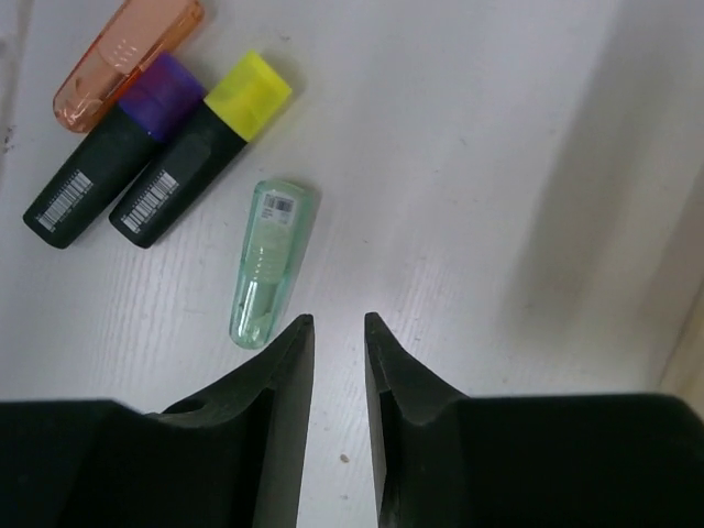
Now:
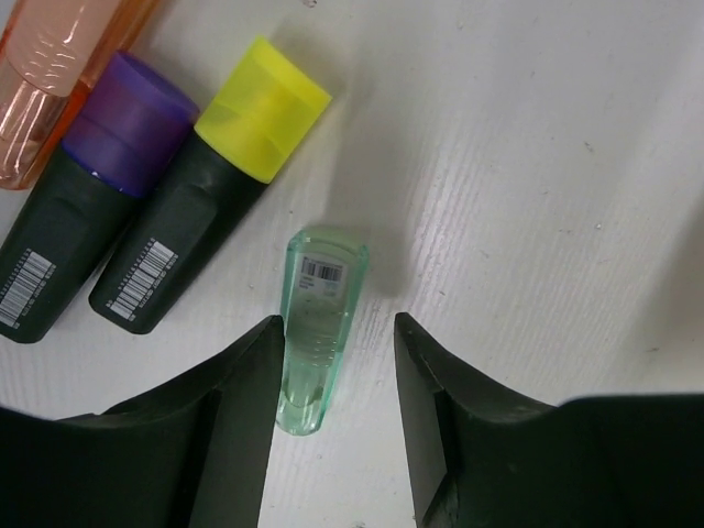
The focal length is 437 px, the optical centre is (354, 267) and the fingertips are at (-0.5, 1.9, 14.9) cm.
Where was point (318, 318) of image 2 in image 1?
[273, 240]
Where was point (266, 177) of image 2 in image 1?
[247, 136]
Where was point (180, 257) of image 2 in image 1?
[180, 186]
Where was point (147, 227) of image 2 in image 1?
[162, 162]
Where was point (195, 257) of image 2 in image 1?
[190, 188]
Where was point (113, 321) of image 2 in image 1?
[123, 234]
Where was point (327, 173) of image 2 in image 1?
[288, 144]
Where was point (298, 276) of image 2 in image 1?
[261, 208]
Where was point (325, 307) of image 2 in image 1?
[279, 232]
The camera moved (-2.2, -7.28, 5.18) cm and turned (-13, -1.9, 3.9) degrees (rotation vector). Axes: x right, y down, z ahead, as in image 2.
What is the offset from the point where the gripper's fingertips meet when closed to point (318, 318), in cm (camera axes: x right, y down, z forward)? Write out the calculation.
Same point in image 1: (273, 240)
Lens distortion: small
Corrected for the turn = (273, 240) rotated by (13, 1.9, -3.9) degrees = (280, 143)
Disparity in y = 143 - 318 = -175 px
Pixels from centre = 143 - 267 = -124 px
Depth = (focal length * move down - pixels from centre * move ahead) / disparity = (437 * (-7.28) - (-124) * 5.18) / (-175) = (-3181.36 - (-642.32)) / (-175) = -2539.04 / (-175) = 14.5 cm
Right of the camera = (x - centre x) * depth / focal length = (318 - 354) * 14.5 / 437 = -1.2 cm
Down from the camera = (y - centre y) * depth / focal length = (318 - 267) * 14.5 / 437 = 1.7 cm
From the fingertips = (right, down, depth) - fingertips = (-1.2, 1.7, 14.5) - (-0.5, 1.9, 14.9) = (-0.7, -0.2, -0.4) cm
Would the fingertips close on that exact spot? yes
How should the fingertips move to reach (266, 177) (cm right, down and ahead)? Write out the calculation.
Same point in image 1: (247, 136)
Lens distortion: small
Corrected for the turn = (247, 136) rotated by (13, 1.9, -3.9) degrees = (239, 28)
Disparity in y = 28 - 177 = -149 px
Pixels from centre = 28 - 267 = -239 px
Depth = (focal length * move down - pixels from centre * move ahead) / disparity = (437 * (-7.28) - (-239) * 5.18) / (-149) = (-3181.36 - (-1238.02)) / (-149) = -1943.34 / (-149) = 13.0 cm
Right of the camera = (x - centre x) * depth / focal length = (266 - 354) * 13.0 / 437 = -2.6 cm
Down from the camera = (y - centre y) * depth / focal length = (177 - 267) * 13.0 / 437 = -2.7 cm
From the fingertips = (right, down, depth) - fingertips = (-2.6, -2.7, 13.0) - (-0.5, 1.9, 14.9) = (-2.1, -4.6, -1.9) cm
Would the fingertips close on that exact spot? no
